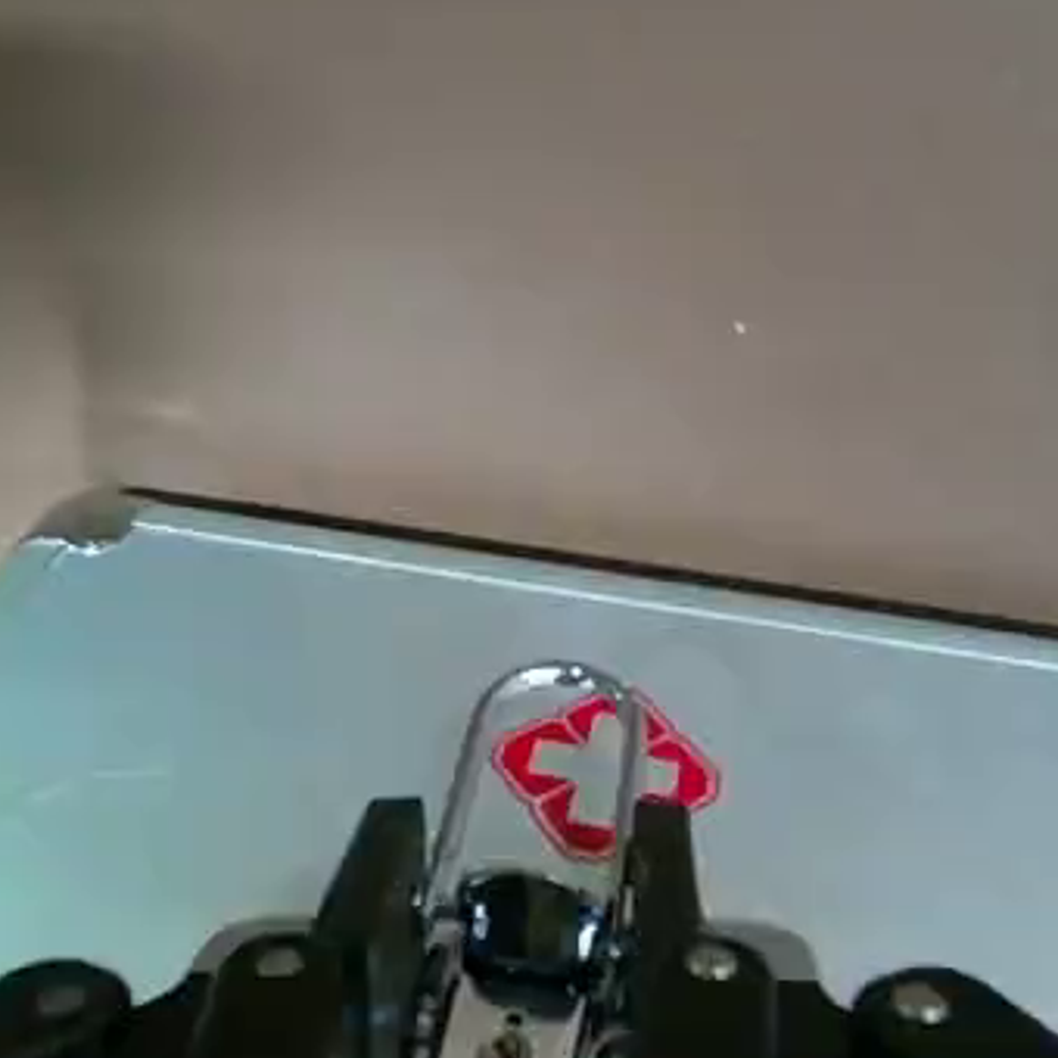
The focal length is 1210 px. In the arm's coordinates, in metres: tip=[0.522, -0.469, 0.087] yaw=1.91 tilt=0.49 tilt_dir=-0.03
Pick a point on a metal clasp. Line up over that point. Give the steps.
Metal clasp: at (505, 931)
Spot straight below the gripper: (532, 866)
Gap right in the image: about -0.001 m
Gap up in the image: about 0.004 m
Image right, in the arm's axes = (cos(yaw), sin(yaw)) = (cos(1.91), sin(1.91)) = (-0.333, 0.943)
Image up, in the arm's axes = (-sin(yaw), cos(yaw)) = (-0.943, -0.333)
Move = gap right * image right + gap up * image up = -0.001 * (-0.333, 0.943) + 0.004 * (-0.943, -0.333) = (-0.003, -0.002) m
Goal = tip + move = (0.522, -0.469) + (-0.003, -0.002) = (0.519, -0.471) m
Length of the move = sqrt((-0.003)^2 + (-0.002)^2) = 0.004 m
Lined up before the move (within 0.02 m)? 0.004 < 0.02, so yes
